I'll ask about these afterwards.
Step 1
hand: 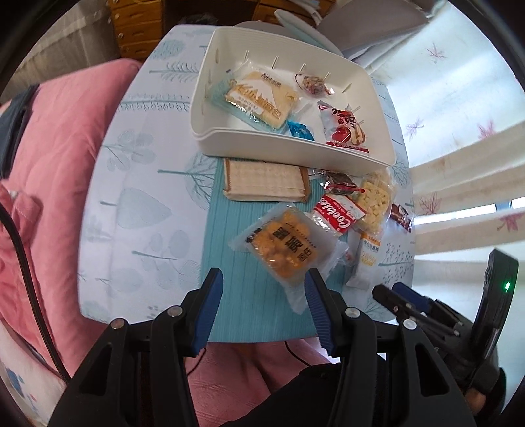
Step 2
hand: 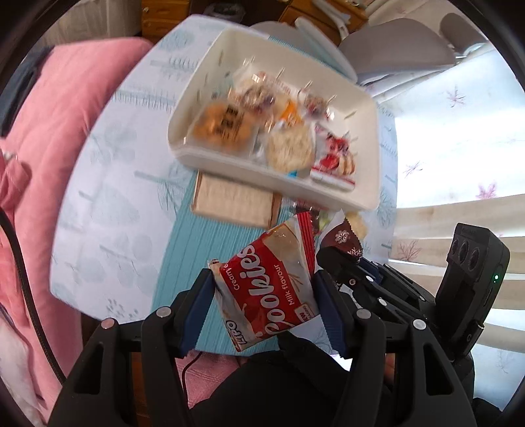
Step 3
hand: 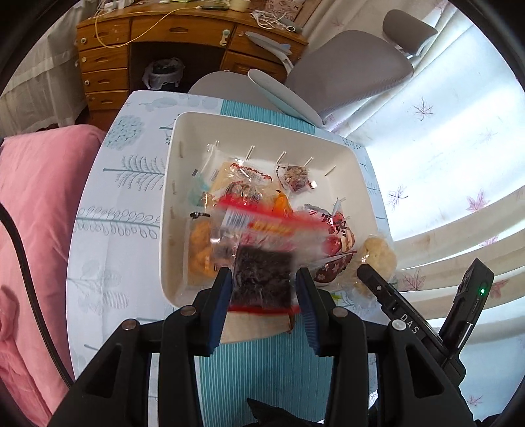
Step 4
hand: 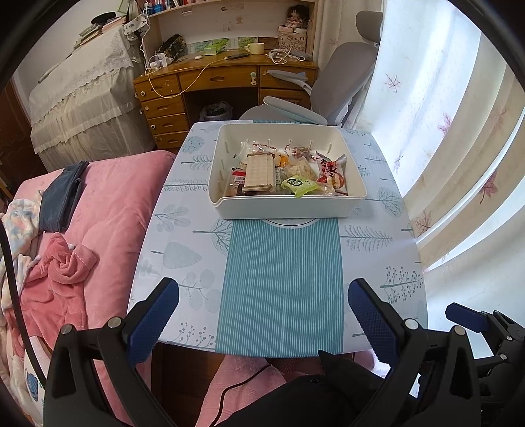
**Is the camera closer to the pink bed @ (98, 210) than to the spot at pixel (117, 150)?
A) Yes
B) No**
A

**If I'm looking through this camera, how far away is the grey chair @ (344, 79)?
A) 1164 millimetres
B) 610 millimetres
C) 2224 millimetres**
B

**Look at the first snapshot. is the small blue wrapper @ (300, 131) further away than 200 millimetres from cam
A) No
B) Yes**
B

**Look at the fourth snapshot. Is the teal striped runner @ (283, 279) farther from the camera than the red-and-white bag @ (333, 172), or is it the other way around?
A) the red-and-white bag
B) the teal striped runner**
A

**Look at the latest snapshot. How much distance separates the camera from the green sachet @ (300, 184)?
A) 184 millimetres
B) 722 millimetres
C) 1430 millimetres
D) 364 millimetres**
D

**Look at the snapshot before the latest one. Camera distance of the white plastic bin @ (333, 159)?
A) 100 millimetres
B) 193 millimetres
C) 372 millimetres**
C

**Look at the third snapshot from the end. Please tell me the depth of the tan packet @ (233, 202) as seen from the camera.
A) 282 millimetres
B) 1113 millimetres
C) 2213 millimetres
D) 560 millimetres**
A

